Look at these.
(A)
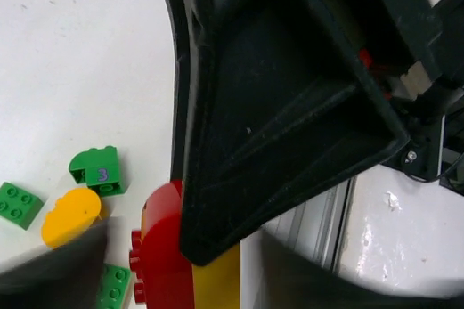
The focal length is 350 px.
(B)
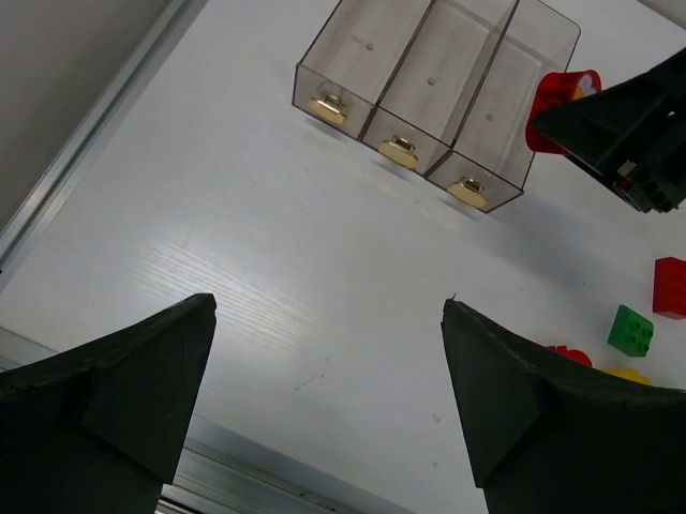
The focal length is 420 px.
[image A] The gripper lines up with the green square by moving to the left.
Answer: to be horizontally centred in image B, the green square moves left.
